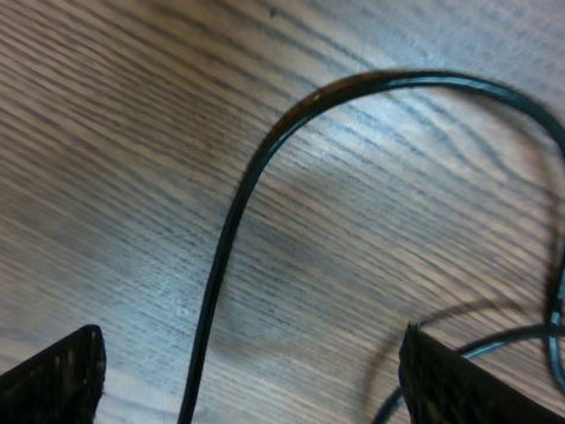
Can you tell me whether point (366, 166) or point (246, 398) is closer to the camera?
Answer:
point (366, 166)
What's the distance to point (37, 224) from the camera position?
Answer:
14 centimeters
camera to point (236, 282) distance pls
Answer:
15 centimeters
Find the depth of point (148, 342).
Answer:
16 centimeters
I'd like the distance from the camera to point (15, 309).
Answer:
15 centimeters
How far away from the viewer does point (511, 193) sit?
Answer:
15 centimeters
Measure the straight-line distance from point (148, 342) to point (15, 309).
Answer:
6 centimeters
